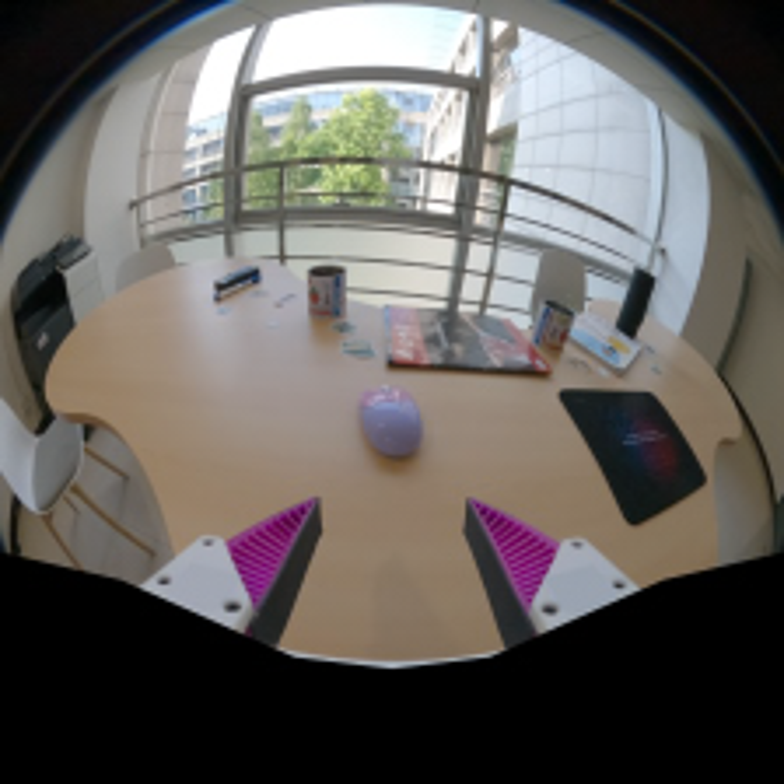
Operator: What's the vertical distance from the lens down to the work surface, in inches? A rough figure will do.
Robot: It's 10 inches up.
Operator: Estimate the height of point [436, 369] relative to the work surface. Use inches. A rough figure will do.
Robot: It's 0 inches up.
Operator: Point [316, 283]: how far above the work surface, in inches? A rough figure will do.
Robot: It's 3 inches up.
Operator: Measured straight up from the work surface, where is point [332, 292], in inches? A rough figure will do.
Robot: It's 2 inches up.
